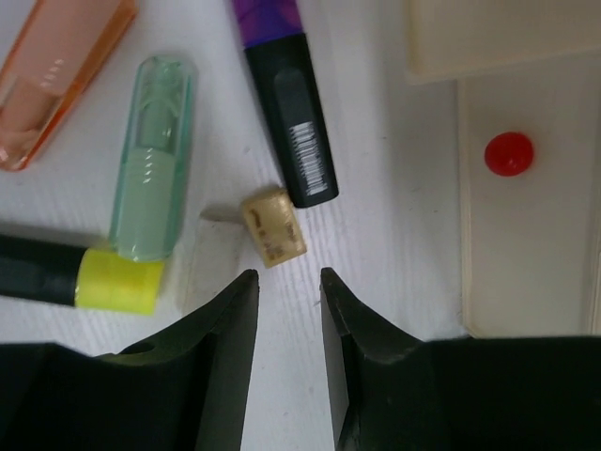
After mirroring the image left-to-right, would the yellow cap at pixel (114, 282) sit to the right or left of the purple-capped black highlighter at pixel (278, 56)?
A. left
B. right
B.
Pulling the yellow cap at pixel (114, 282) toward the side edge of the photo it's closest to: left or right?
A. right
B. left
B.
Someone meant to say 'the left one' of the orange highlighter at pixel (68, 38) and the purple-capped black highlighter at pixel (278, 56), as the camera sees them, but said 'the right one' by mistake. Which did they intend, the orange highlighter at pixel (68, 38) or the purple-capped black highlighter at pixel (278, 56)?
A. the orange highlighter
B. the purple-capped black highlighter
A.
